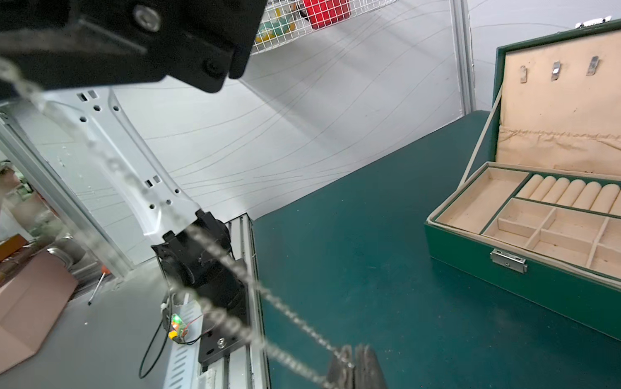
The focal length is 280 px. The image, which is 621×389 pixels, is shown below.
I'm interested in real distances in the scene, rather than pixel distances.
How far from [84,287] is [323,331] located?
69.1cm

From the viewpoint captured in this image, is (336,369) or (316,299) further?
(316,299)

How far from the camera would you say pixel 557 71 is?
347mm

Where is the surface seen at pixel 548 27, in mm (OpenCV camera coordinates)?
(511, -333, 554)

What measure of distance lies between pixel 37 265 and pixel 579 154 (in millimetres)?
1031

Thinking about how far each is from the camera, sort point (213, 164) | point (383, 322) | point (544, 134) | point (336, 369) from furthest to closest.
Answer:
point (213, 164), point (544, 134), point (383, 322), point (336, 369)

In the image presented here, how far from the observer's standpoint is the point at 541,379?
0.221m

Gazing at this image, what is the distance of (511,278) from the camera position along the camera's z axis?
28.9cm

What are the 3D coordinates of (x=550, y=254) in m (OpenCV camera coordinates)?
(0.265, 0.061, 0.274)

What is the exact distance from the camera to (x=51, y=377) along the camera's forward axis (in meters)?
0.491

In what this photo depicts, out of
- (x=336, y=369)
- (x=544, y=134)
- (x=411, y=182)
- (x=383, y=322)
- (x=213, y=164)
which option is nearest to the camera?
(x=336, y=369)

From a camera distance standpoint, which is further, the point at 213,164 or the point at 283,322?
the point at 213,164

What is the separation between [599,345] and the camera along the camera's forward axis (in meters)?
0.223

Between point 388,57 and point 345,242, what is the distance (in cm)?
47.9

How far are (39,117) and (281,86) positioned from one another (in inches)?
18.89

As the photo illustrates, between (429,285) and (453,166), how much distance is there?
34.6 centimetres

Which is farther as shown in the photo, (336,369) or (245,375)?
(245,375)

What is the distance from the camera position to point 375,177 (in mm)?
695

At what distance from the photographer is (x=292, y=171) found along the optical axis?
2.400ft

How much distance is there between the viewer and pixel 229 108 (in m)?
0.663

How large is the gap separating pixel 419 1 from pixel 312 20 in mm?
354

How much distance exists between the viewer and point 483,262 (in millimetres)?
312

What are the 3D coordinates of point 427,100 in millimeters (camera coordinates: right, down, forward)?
(339, -249, 775)
